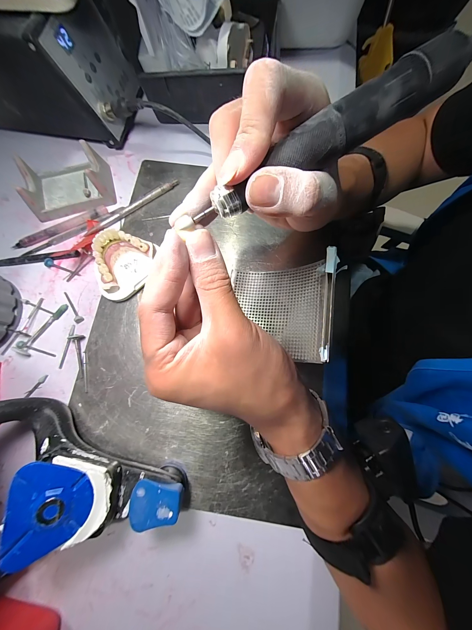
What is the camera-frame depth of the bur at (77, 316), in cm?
25.9
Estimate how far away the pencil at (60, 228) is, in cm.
28.0
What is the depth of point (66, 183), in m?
0.261
